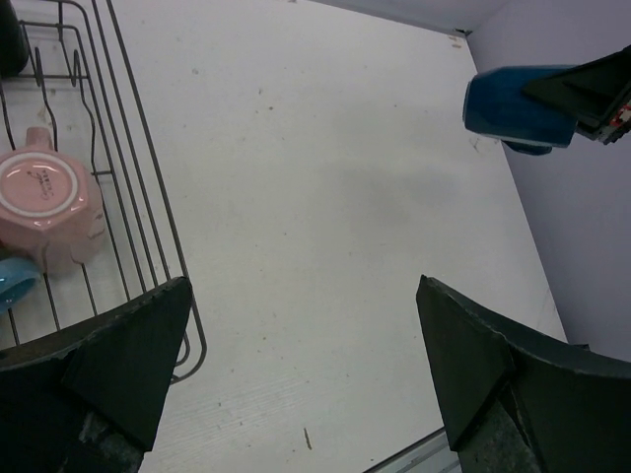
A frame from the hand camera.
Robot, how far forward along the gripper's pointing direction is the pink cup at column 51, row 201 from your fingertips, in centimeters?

about 11.4 centimeters

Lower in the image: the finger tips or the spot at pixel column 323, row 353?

the spot at pixel column 323, row 353

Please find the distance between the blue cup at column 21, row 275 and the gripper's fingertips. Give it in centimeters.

about 23.1 centimeters

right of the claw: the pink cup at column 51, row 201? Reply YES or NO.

NO

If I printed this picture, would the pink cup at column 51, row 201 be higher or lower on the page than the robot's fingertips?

higher

